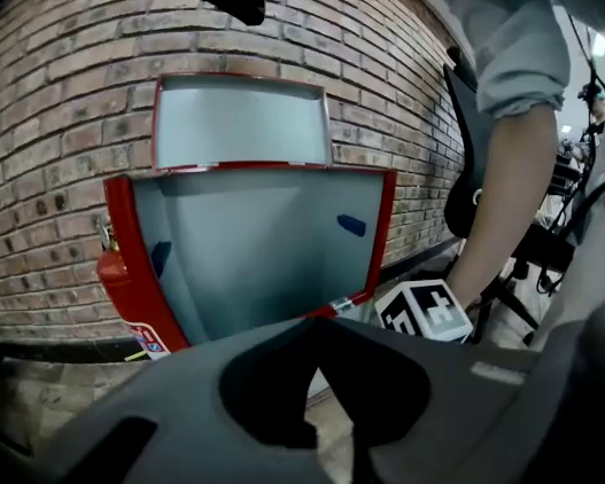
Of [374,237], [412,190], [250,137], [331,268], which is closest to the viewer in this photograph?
[374,237]

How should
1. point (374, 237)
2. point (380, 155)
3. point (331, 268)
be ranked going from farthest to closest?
point (380, 155), point (331, 268), point (374, 237)

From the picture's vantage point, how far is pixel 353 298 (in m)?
0.292

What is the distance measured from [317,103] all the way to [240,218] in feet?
1.100

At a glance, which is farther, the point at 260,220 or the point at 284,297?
the point at 284,297

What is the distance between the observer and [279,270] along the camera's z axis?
414 mm

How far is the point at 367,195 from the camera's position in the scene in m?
0.275

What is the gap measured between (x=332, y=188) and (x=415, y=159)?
1.684 feet

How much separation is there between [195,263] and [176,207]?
0.117 meters

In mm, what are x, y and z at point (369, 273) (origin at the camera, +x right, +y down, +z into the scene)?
(120, 58, 299)

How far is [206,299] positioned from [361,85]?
70.5 centimetres

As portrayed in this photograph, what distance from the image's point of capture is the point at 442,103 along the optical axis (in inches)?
21.74

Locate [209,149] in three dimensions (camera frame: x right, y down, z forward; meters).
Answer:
(-0.177, -0.173, 0.281)

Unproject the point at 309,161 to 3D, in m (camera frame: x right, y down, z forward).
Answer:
(0.015, -0.184, 0.369)

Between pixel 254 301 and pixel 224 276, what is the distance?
0.344ft

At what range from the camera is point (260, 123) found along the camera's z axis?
31.7 cm

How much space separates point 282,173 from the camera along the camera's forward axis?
0.332m

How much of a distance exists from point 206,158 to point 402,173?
66.3cm

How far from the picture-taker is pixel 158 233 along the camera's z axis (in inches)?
8.64

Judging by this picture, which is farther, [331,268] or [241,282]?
[331,268]

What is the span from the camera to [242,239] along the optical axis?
34.6 cm

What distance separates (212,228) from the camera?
1.023 feet
